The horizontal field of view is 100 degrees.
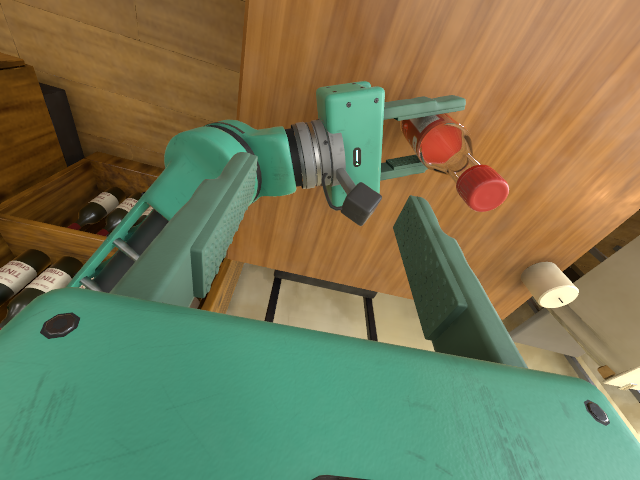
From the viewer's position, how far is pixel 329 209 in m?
0.433

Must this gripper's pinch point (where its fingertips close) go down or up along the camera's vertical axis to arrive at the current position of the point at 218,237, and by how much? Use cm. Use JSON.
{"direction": "down", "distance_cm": 2.6}

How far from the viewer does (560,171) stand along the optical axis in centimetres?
37.9

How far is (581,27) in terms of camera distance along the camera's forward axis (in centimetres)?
28.0

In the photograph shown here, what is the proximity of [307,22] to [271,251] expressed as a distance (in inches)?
13.31

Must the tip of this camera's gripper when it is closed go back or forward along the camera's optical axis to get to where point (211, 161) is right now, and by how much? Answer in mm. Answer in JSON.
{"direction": "forward", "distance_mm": 79}

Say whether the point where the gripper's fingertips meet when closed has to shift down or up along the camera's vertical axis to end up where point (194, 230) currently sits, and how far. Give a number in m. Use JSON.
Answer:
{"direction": "down", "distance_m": 0.024}

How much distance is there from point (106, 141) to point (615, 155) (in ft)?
5.110

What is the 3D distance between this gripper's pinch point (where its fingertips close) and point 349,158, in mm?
124

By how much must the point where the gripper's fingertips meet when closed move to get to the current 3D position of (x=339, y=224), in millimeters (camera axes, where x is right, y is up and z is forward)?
(27, -1, 308)

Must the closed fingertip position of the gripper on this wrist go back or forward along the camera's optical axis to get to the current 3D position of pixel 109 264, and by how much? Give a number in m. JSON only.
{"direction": "forward", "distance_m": 0.117}

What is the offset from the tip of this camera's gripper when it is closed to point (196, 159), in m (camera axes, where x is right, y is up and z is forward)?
(-0.110, 0.041, 0.083)

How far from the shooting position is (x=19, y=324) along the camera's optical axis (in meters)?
0.038

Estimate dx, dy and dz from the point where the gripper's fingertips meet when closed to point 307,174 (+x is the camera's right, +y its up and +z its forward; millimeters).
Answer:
(-17, 34, 104)

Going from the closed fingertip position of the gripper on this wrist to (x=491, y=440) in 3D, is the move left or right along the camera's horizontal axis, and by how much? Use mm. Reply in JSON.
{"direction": "right", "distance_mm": 21}

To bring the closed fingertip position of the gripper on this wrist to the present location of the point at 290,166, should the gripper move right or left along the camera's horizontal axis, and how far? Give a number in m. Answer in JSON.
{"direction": "left", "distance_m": 0.032}

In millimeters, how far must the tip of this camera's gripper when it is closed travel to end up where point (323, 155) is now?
110

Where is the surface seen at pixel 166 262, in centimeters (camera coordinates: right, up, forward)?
(-3.9, -0.6, 6.7)

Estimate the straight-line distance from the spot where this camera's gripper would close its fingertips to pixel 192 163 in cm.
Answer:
14.8

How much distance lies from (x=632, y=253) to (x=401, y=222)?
3.375ft
